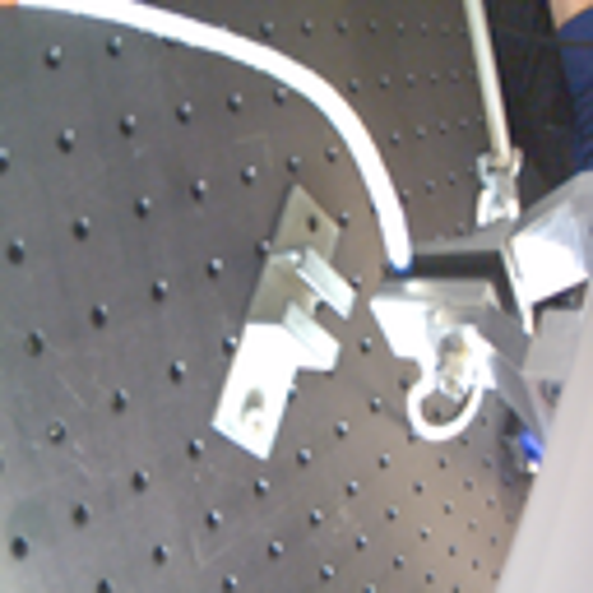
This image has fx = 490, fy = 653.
Pick the farther one: point (20, 155) or point (141, 210). -> Point (141, 210)
Which sits further from the lens, point (474, 558) or point (76, 349)? -> Point (474, 558)
From the camera, how far is point (326, 284)? [centimeters] -> Roughly 19.5 cm
